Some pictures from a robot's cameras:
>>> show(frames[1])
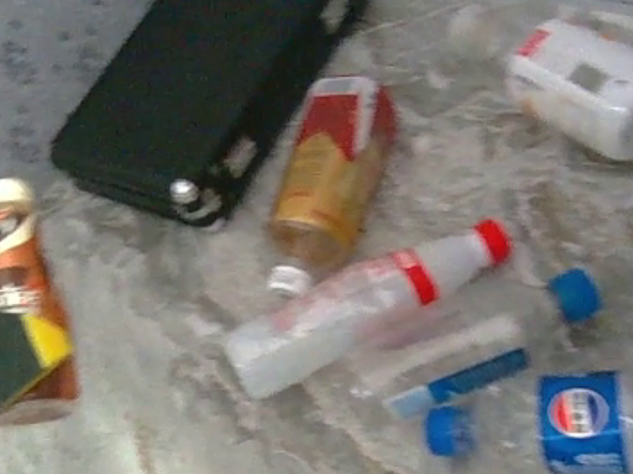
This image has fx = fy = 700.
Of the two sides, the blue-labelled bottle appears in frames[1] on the right.
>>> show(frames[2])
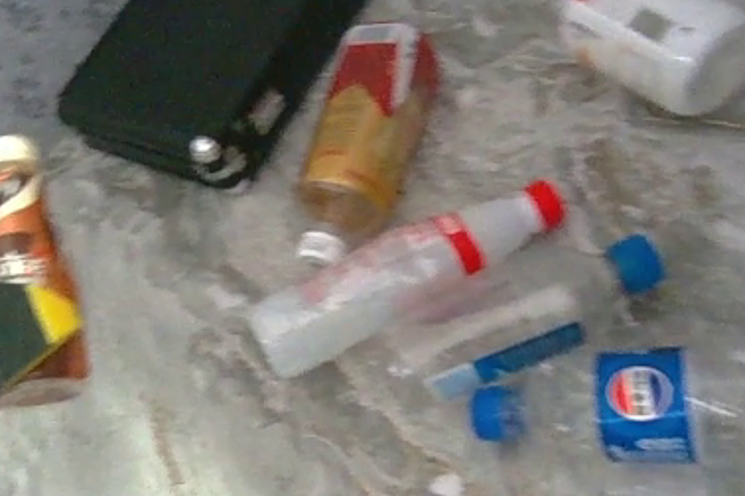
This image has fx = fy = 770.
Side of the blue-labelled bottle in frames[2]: right.
